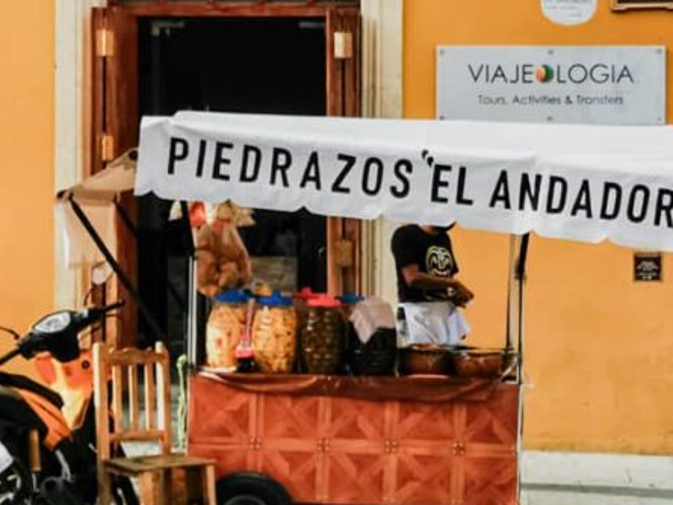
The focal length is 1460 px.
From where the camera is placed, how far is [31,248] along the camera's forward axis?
1052cm

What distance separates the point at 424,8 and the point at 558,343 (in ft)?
8.40

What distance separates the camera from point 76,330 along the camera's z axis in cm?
730

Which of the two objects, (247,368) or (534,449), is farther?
(534,449)

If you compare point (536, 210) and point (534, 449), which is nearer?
point (536, 210)

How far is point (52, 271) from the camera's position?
1049cm

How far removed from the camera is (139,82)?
11461 millimetres

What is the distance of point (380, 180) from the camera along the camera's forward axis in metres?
6.91

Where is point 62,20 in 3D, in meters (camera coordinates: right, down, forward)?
(-1.95, -1.66, 10.44)

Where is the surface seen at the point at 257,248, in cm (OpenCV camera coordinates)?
(-69, -3, 1289)

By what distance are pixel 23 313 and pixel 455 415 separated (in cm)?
439

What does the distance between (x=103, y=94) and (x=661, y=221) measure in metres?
4.91

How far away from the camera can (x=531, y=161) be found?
6.86 metres

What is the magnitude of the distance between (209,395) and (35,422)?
87 centimetres

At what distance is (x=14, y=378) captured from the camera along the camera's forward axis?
704 cm

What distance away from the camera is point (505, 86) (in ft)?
33.8

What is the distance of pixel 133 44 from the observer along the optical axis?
35.0 ft

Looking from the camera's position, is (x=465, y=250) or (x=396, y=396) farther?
(x=465, y=250)

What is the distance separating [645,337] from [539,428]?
98 cm

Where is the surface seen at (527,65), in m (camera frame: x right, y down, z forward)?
(1.35, -1.32, 10.31)

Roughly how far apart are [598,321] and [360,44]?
2.58 meters
